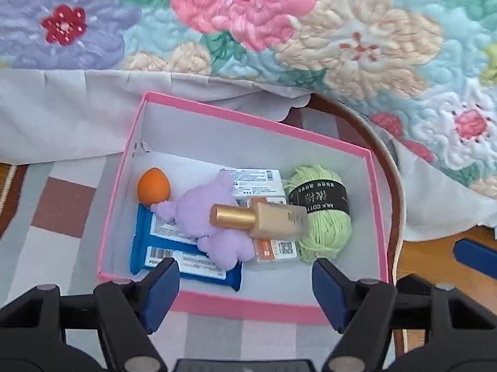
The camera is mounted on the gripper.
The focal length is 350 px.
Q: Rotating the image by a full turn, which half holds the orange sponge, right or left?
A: left
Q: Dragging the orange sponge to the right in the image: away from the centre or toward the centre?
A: toward the centre
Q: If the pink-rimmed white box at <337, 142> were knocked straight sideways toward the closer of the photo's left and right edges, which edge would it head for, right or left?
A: right
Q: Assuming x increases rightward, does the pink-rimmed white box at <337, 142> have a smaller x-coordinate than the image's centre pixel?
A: no
